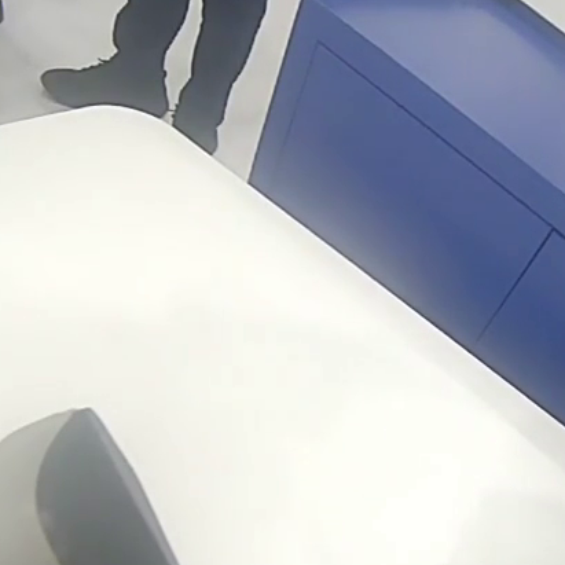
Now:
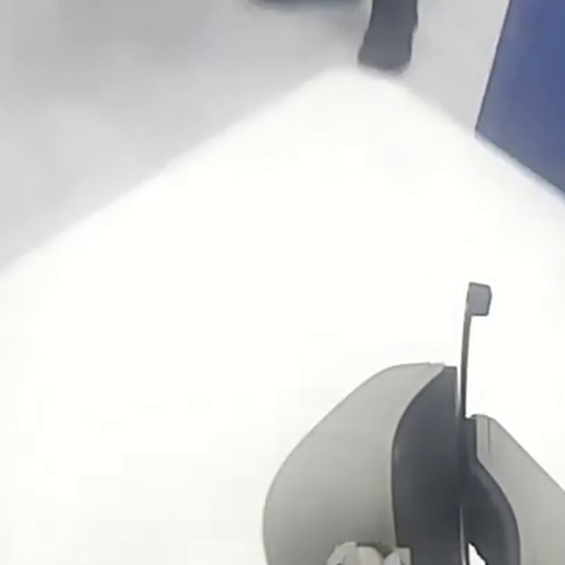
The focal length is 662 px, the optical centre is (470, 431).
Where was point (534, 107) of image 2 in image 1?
[295, 171]
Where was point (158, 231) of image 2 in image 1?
out of view
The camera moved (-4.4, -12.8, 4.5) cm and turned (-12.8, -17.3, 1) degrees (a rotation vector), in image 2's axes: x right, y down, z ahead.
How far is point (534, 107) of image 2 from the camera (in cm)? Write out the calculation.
Match in image 1: (295, 171)
Lens distortion: small
Without the rotation = (295, 171) rotated by (12.8, 17.3, -1) degrees = (485, -5)
Shift in y = -5 - 107 = -112 px
Pixels from centre = -5 - 431 = -436 px
Depth = (focal length * move down - pixels from centre * move ahead) / shift = (662 * (-12.8) - (-436) * 4.5) / (-112) = (-8473.6 - (-1962)) / (-112) = -6511.6 / (-112) = 58.1 cm
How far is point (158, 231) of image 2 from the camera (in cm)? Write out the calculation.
Match in image 1: out of view, so can't triangulate
Depth by eye: about 42.7 cm
